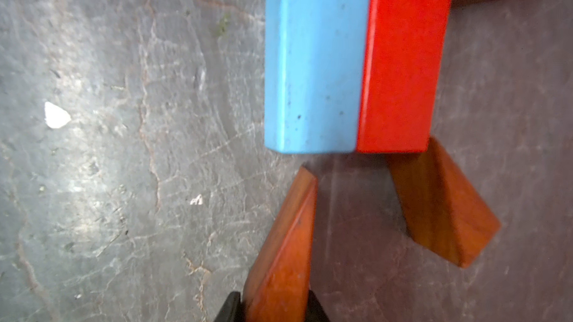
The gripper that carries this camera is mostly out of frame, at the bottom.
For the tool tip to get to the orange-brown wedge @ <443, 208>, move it 77mm to the right, 37mm up and 17mm forward.
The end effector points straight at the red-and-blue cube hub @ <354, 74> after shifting 28mm to the right and 87mm up.
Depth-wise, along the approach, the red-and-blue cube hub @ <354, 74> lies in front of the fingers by 14mm.
